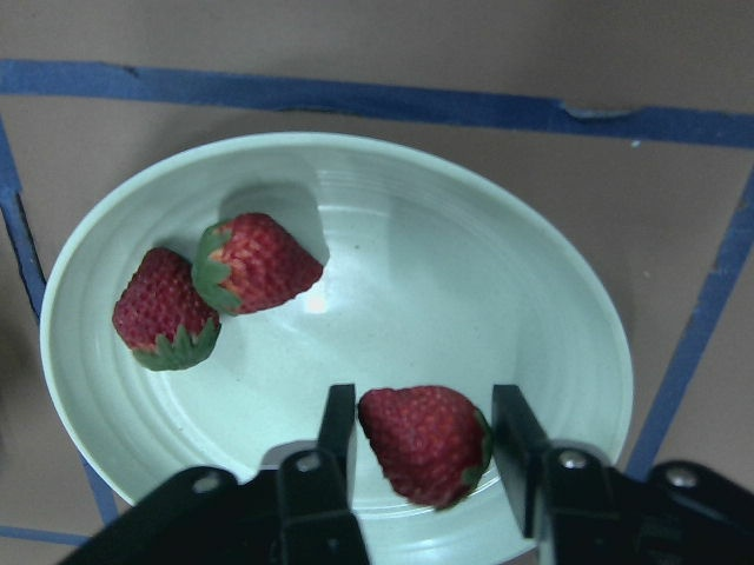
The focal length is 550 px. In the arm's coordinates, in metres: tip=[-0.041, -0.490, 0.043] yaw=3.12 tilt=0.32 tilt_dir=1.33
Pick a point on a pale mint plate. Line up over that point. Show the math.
Pale mint plate: at (449, 287)
Spot straight below the gripper: (425, 414)
Error right in the image ≈ 0.007 m
Error up in the image ≈ 0.022 m
Image right, in the arm's axes = (cos(yaw), sin(yaw)) = (cos(3.12), sin(3.12)) = (-1.000, 0.022)
Image up, in the arm's axes = (-sin(yaw), cos(yaw)) = (-0.022, -1.000)
Move = error right * image right + error up * image up = 0.007 * (-1.000, 0.022) + 0.022 * (-0.022, -1.000) = (-0.007, -0.022) m
Goal = tip + move = (-0.041, -0.490) + (-0.007, -0.022) = (-0.048, -0.512) m
Length of the move = sqrt((-0.007)^2 + (-0.022)^2) = 0.023 m
Already lined up (within 0.02 m)? 0.023 >= 0.02, so no
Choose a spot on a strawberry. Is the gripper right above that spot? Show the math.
Strawberry: at (430, 438)
Spot straight below the gripper: (425, 414)
Error right in the image ≈ 0.002 m
Error up in the image ≈ 0.016 m (measured parallel to the ground, though from here the point appears below the landing spot)
Image right, in the arm's axes = (cos(yaw), sin(yaw)) = (cos(3.12), sin(3.12)) = (-1.000, 0.022)
Image up, in the arm's axes = (-sin(yaw), cos(yaw)) = (-0.022, -1.000)
Move = error right * image right + error up * image up = 0.002 * (-1.000, 0.022) + 0.016 * (-0.022, -1.000) = (-0.002, -0.016) m
Goal = tip + move = (-0.041, -0.490) + (-0.002, -0.016) = (-0.043, -0.506) m
Length of the move = sqrt((-0.002)^2 + (-0.016)^2) = 0.016 m
Lined up (within 0.02 m)? 0.016 < 0.02, so yes
